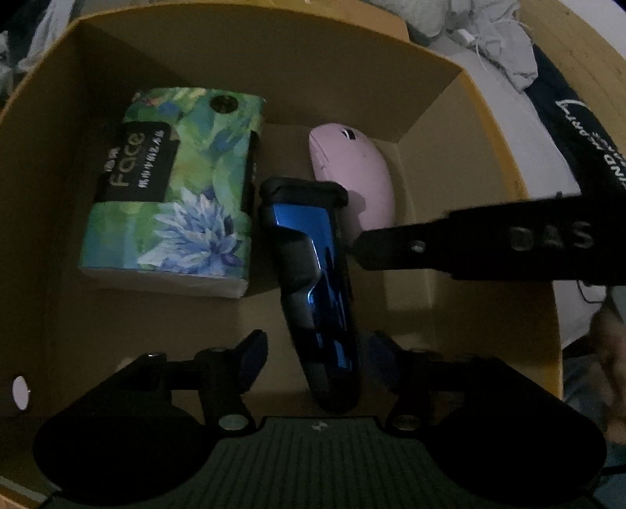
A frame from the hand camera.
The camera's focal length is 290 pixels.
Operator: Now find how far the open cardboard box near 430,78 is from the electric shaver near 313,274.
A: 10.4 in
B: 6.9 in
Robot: B
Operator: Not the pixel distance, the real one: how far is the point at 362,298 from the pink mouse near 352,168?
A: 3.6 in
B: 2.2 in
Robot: A
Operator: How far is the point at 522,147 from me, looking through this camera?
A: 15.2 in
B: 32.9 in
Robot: A
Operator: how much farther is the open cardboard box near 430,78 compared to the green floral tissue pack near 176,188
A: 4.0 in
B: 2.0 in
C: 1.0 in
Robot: B
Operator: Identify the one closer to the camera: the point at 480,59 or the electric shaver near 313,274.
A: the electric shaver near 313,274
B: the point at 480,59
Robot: A
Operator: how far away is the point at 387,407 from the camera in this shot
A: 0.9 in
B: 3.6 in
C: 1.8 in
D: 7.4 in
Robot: D
